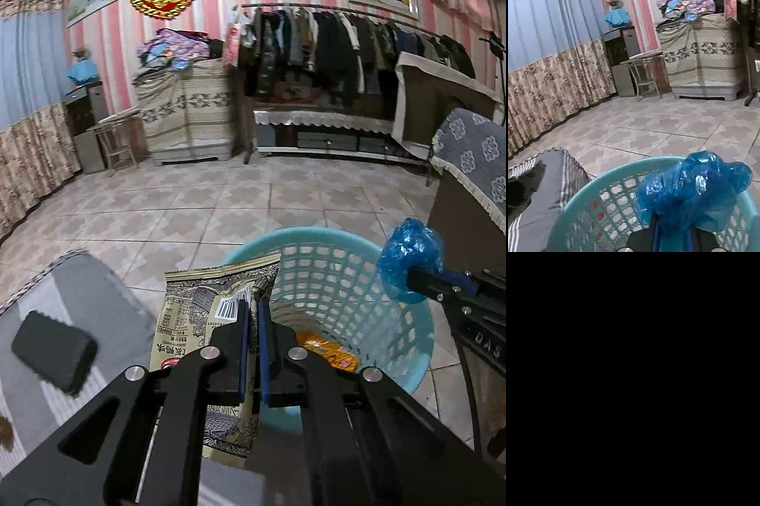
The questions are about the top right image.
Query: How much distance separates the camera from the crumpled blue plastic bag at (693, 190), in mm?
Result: 99 mm.
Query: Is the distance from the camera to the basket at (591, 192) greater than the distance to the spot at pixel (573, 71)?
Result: No.
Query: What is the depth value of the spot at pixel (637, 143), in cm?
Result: 152.2 cm.
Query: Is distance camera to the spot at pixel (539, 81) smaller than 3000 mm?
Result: Yes.
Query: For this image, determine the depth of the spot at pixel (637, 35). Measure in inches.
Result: 109.5 in.
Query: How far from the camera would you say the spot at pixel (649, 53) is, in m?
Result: 2.469 m.
